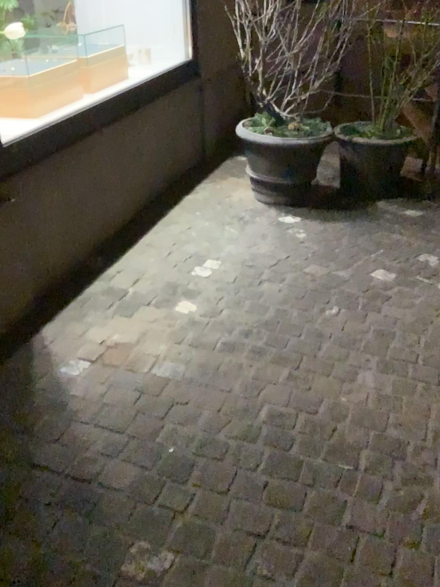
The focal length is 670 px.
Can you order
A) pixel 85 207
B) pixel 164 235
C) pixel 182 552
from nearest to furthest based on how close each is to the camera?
pixel 182 552, pixel 85 207, pixel 164 235

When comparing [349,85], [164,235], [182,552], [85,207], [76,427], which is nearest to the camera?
[182,552]

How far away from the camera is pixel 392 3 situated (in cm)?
382

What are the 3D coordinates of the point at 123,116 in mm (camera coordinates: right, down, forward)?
(-491, -899, 3386)

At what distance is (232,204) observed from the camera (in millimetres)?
3882

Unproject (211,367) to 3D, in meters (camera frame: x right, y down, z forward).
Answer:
(-0.03, 0.26, 2.37)

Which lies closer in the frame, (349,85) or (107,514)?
(107,514)

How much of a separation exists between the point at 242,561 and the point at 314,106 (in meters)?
2.95

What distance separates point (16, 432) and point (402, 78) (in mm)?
3042

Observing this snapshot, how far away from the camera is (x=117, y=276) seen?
3.00 meters

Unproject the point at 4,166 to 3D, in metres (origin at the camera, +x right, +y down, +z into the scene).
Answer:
(-0.80, -0.47, 2.46)

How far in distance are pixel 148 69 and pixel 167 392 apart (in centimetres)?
235

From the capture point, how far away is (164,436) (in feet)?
6.66

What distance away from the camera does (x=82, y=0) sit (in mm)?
3943

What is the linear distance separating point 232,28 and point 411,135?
1.23m

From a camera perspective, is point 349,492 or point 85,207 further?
point 85,207

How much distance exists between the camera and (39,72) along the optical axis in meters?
3.08

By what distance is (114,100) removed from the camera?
324 centimetres

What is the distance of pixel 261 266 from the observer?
313 cm

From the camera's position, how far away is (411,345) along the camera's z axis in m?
2.56

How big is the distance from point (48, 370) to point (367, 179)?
8.03 ft

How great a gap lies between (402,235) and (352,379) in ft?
4.74
